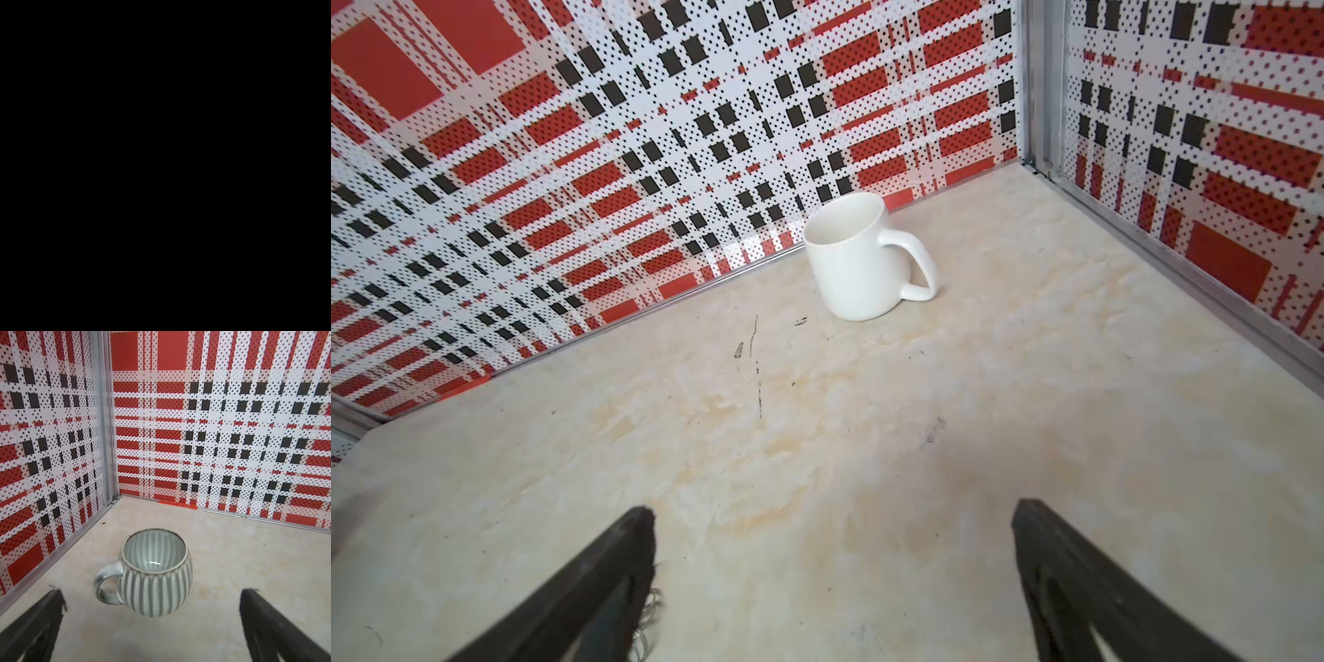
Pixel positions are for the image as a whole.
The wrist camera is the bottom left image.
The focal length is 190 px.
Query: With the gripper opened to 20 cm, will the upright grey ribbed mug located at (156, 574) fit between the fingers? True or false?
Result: True
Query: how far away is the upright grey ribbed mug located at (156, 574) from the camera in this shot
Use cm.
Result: 20.3 cm
